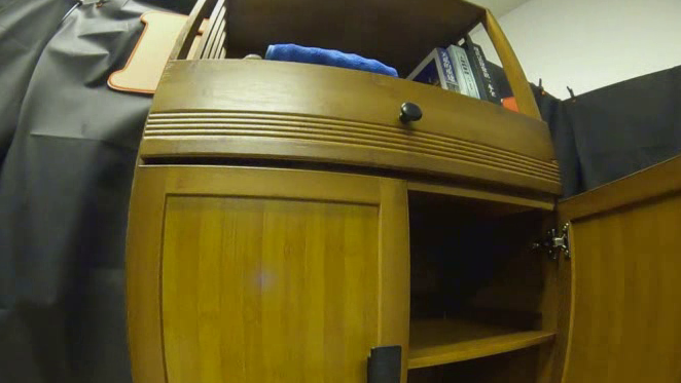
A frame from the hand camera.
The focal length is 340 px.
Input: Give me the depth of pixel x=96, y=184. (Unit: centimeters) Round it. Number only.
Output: 52
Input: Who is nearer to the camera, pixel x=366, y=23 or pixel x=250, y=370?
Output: pixel x=250, y=370
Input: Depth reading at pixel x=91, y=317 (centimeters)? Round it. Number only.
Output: 44
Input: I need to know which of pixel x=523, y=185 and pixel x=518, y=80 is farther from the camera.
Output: pixel x=518, y=80
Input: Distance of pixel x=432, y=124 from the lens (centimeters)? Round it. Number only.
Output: 39
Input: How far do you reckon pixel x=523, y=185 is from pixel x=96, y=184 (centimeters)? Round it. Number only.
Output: 72
